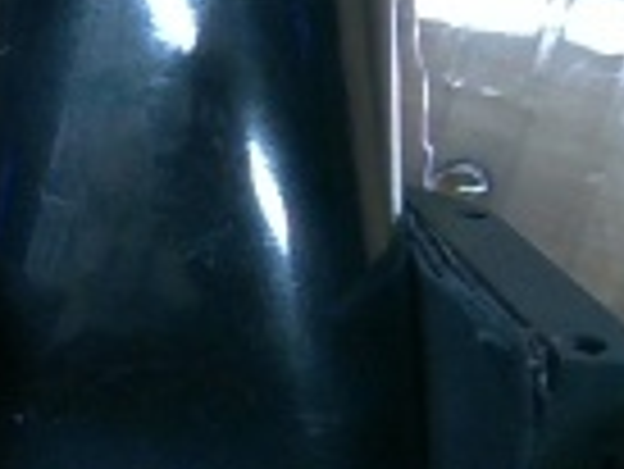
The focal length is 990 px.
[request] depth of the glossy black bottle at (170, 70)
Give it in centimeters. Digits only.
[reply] 7.9
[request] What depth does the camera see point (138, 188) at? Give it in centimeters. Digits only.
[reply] 7.7
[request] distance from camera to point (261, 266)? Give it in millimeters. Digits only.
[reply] 79
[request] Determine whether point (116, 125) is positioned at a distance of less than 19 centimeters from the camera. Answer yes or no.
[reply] Yes.
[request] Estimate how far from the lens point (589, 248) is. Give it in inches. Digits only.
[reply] 5.6
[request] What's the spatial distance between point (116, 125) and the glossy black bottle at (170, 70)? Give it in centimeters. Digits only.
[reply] 0.6
